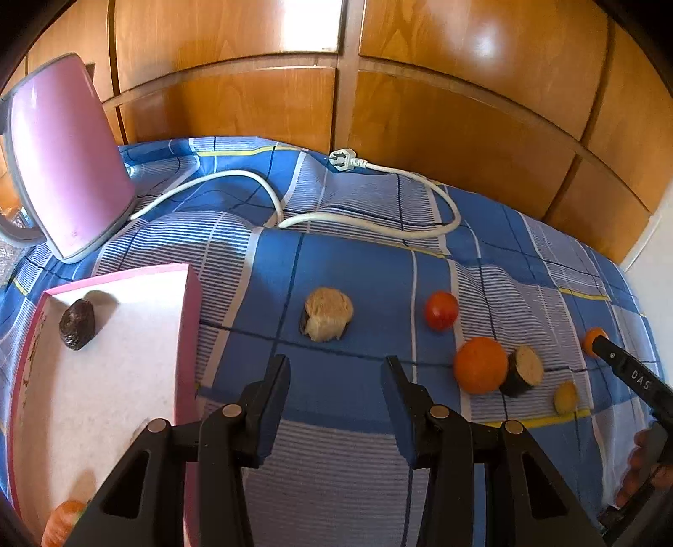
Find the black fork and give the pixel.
not in view
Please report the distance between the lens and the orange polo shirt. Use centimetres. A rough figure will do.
not in view
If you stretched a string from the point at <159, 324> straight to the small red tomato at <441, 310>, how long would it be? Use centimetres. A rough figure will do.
about 20 centimetres
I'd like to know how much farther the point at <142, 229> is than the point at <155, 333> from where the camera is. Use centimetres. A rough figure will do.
about 5 centimetres
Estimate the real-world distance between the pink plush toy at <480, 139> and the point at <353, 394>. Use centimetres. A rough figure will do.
can't see any pink plush toy
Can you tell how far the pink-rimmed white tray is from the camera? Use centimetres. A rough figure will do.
about 14 centimetres
